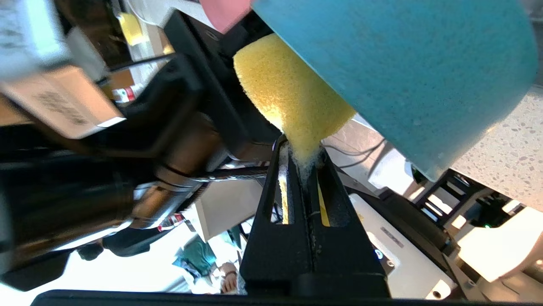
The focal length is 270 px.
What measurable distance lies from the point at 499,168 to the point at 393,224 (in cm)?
21.7

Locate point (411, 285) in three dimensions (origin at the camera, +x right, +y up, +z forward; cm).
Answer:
(19.4, -18.2, 37.8)

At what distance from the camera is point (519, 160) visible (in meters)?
0.246

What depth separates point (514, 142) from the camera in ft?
0.799

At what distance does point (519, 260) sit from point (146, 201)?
44.86 inches

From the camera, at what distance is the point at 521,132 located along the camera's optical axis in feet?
0.778

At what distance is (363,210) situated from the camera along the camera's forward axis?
45.7 centimetres

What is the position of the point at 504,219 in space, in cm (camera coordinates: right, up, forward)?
(74.4, -20.9, 86.9)

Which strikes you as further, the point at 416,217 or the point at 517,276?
the point at 517,276

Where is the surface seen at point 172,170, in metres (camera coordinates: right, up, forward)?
(-0.064, -0.010, 0.175)

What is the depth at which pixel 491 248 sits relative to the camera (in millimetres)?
919

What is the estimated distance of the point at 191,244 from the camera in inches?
156.22

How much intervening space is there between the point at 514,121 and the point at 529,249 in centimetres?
87.4

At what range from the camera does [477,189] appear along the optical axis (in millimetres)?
849

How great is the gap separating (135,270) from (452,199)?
384.8 cm

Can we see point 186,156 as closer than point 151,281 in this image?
Yes

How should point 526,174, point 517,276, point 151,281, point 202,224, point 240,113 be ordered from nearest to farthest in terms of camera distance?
point 240,113 → point 526,174 → point 517,276 → point 202,224 → point 151,281

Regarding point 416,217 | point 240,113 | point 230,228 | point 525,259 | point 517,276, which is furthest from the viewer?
point 230,228

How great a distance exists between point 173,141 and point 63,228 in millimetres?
76

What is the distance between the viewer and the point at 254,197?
6.933ft

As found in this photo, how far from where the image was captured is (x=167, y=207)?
20.6 centimetres

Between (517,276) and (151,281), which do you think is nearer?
(517,276)

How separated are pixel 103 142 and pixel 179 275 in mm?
4447
